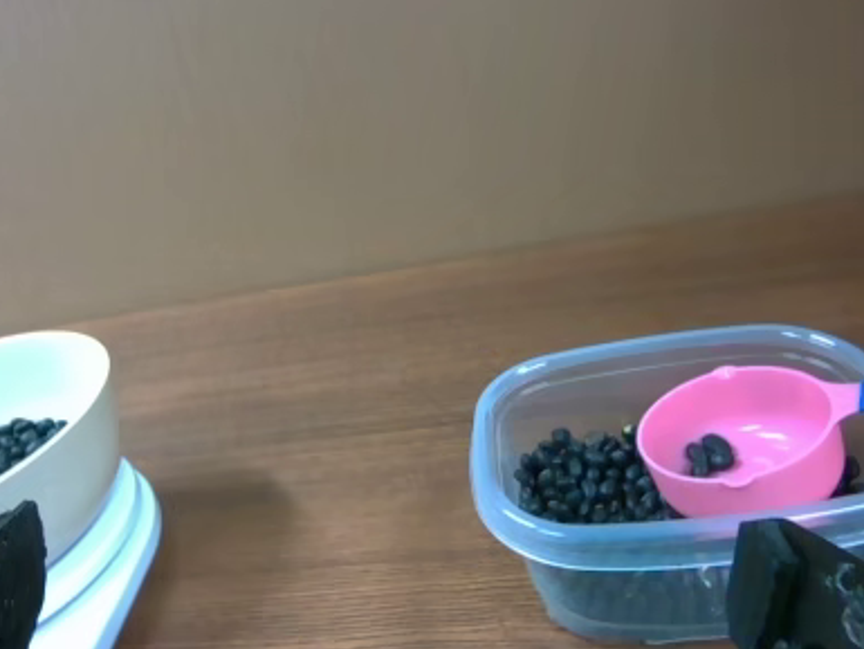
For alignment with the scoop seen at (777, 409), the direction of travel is right.
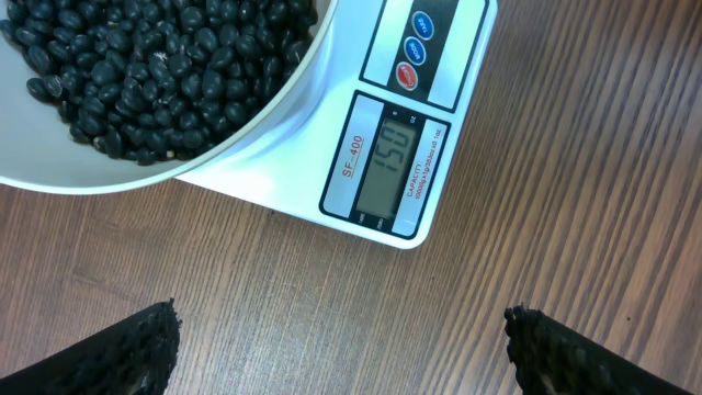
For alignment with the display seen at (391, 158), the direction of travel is right.
